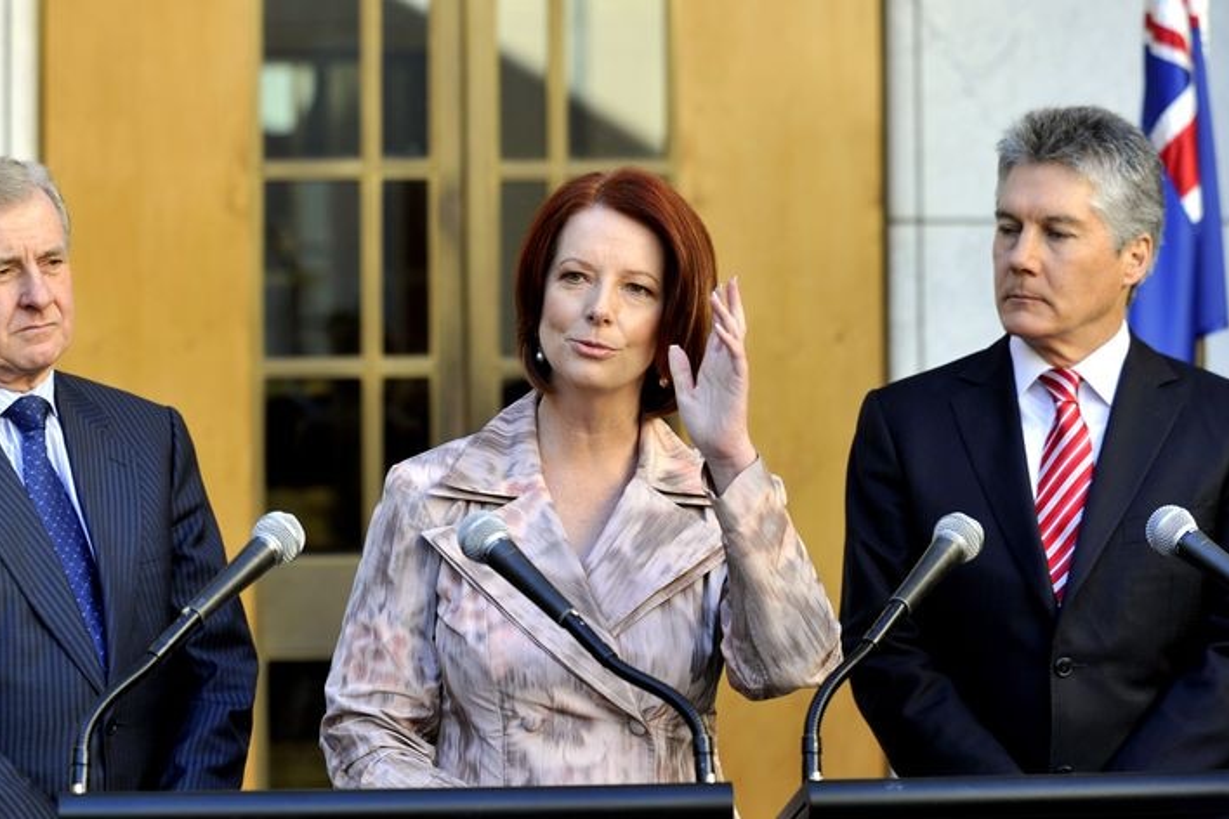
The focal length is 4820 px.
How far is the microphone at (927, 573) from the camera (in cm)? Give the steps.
Edges: (962, 512), (876, 645)
True span across the line of sight: about 18.8 cm
Span in pixels = sqrt((962 - 876)^2 + (645 - 512)^2) = 158 px
Distance from the camera = focal length * true span / span in pixels = 4820 * 18.8 / 158 = 573.5 cm
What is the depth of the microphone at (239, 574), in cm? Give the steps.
Edges: (296, 517), (71, 771)
True span across the line of sight: about 39.9 cm
Span in pixels = sqrt((296 - 71)^2 + (771 - 517)^2) = 339 px
Distance from the camera = focal length * true span / span in pixels = 4820 * 39.9 / 339 = 567.3 cm
